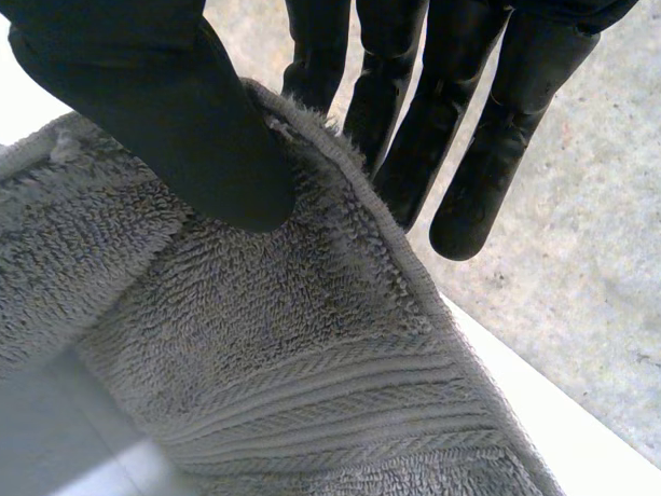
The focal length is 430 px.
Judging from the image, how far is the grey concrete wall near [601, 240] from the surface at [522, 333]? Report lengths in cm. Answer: Approximately 17 centimetres
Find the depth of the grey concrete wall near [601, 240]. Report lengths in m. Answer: Approximately 0.56 metres
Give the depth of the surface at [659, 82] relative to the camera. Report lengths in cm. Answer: Approximately 52 centimetres
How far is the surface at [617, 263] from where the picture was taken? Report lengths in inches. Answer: Approximately 22 inches
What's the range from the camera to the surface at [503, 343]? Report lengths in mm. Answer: Approximately 636 millimetres
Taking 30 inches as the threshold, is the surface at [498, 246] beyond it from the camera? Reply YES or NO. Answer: NO
